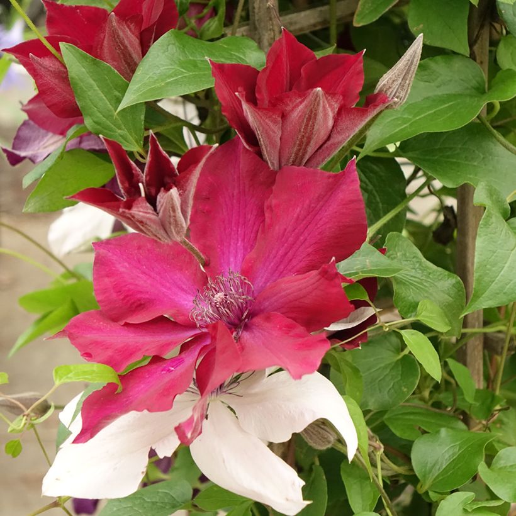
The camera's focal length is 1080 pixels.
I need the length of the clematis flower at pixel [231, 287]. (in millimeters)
142
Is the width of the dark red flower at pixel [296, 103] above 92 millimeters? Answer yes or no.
no
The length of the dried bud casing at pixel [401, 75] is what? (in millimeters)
31
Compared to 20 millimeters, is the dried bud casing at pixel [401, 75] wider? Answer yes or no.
no
